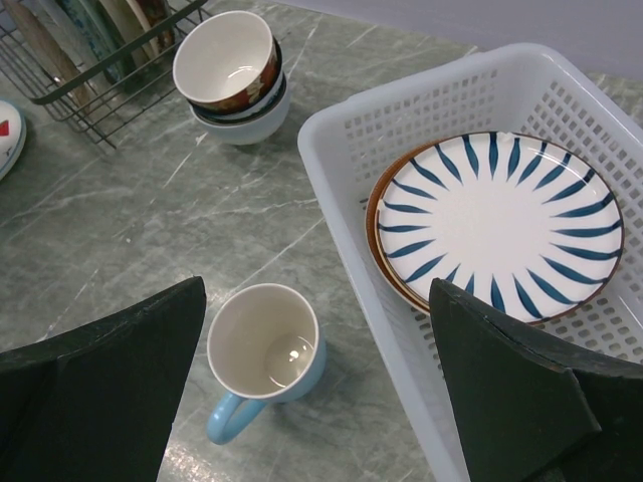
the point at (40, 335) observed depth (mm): 419
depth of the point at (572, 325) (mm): 351
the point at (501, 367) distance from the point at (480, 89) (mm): 375
